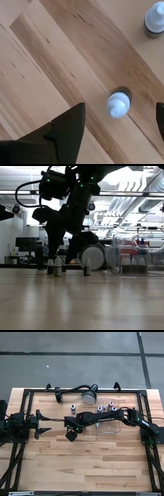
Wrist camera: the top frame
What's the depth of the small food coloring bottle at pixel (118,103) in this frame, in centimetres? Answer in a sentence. The distance between the lens and the small food coloring bottle at pixel (118,103) is 10.5 cm.
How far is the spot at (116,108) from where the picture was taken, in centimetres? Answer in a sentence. In this image, the depth of the spot at (116,108) is roughly 10.4 cm.
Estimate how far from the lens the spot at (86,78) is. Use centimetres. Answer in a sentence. The spot at (86,78) appears at a camera distance of 15.2 cm.
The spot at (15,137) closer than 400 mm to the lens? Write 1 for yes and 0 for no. 1
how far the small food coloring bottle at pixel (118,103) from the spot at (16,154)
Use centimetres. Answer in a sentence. Between the small food coloring bottle at pixel (118,103) and the spot at (16,154), the distance is 7.7 cm.
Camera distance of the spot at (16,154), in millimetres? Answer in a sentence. The spot at (16,154) is at a depth of 41 mm.
